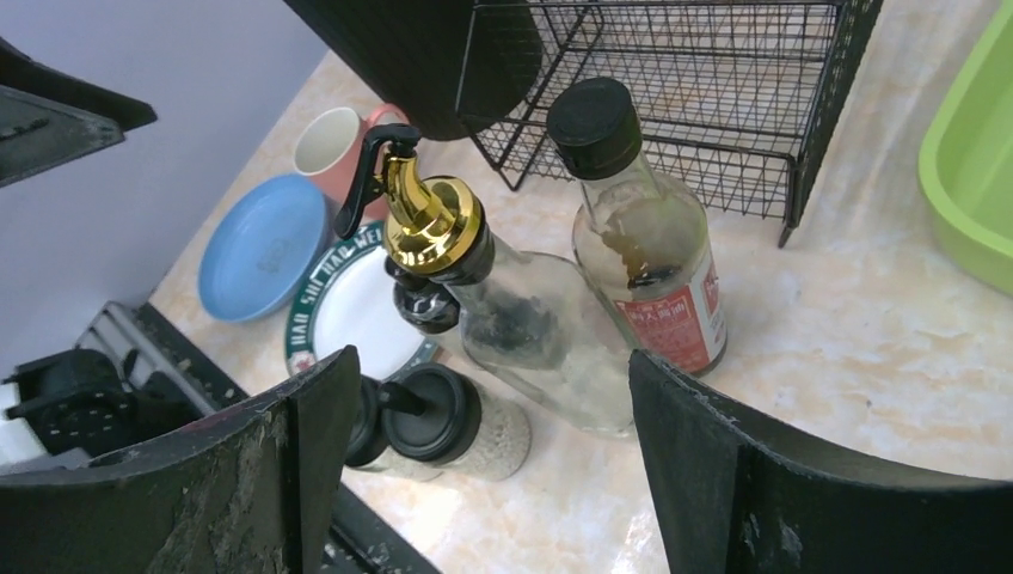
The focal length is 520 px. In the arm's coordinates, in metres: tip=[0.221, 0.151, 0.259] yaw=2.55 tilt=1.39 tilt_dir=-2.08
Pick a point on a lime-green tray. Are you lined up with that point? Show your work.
Lime-green tray: at (965, 158)
Where the gripper would land if it went straight down: (646, 484)
Offset right in the image ≈ 0.235 m
Offset up in the image ≈ 0.181 m
Image right, in the arm's axes = (cos(yaw), sin(yaw)) = (cos(2.55), sin(2.55)) = (-0.830, 0.558)
Image up, in the arm's axes = (-sin(yaw), cos(yaw)) = (-0.558, -0.830)
Move = offset right · image right + offset up · image up = 0.235 · (-0.830, 0.558) + 0.181 · (-0.558, -0.830) = (-0.296, -0.019) m
Target = tip + move = (0.221, 0.151) + (-0.296, -0.019) = (-0.075, 0.132) m
Length of the move = √((-0.296)² + (-0.019)²) = 0.297 m
Lined up (within 0.02 m)? 0.297 ≥ 0.02, so no
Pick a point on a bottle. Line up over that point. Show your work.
Bottle: at (642, 242)
Where the gripper would land if it went straight down: (646, 484)
Offset right in the image ≈ 0.039 m
Offset up in the image ≈ 0.071 m
Image right, in the arm's axes = (cos(yaw), sin(yaw)) = (cos(2.55), sin(2.55)) = (-0.830, 0.558)
Image up, in the arm's axes = (-sin(yaw), cos(yaw)) = (-0.558, -0.830)
Move = offset right · image right + offset up · image up = 0.039 · (-0.830, 0.558) + 0.071 · (-0.558, -0.830) = (-0.072, -0.037) m
Target = tip + move = (0.221, 0.151) + (-0.072, -0.037) = (0.149, 0.114) m
Length of the move = √((-0.072)² + (-0.037)²) = 0.081 m
Lined up before the move (within 0.02 m)? 0.081 ≥ 0.02, so no
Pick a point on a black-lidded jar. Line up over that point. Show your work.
Black-lidded jar: at (459, 429)
Where the gripper would land if it went straight down: (646, 484)
Offset right in the image ≈ -0.091 m
Offset up in the image ≈ 0.023 m
Image right, in the arm's axes = (cos(yaw), sin(yaw)) = (cos(2.55), sin(2.55)) = (-0.830, 0.558)
Image up, in the arm's axes = (-sin(yaw), cos(yaw)) = (-0.558, -0.830)
Move = offset right · image right + offset up · image up = -0.091 · (-0.830, 0.558) + 0.023 · (-0.558, -0.830) = (0.063, -0.070) m
Target = tip + move = (0.221, 0.151) + (0.063, -0.070) = (0.284, 0.081) m
Length of the move = √(0.063² + (-0.070)²) = 0.094 m
Lined up before the move (within 0.02 m)? 0.094 ≥ 0.02, so no
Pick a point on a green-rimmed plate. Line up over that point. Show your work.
Green-rimmed plate: at (343, 313)
Where the gripper would land if it went straight down: (646, 484)
Offset right in the image ≈ -0.285 m
Offset up in the image ≈ 0.183 m
Image right, in the arm's axes = (cos(yaw), sin(yaw)) = (cos(2.55), sin(2.55)) = (-0.830, 0.558)
Image up, in the arm's axes = (-sin(yaw), cos(yaw)) = (-0.558, -0.830)
Move = offset right · image right + offset up · image up = -0.285 · (-0.830, 0.558) + 0.183 · (-0.558, -0.830) = (0.134, -0.311) m
Target = tip + move = (0.221, 0.151) + (0.134, -0.311) = (0.355, -0.160) m
Length of the move = √(0.134² + (-0.311)²) = 0.339 m
Lined up before the move (within 0.02 m)? 0.339 ≥ 0.02, so no
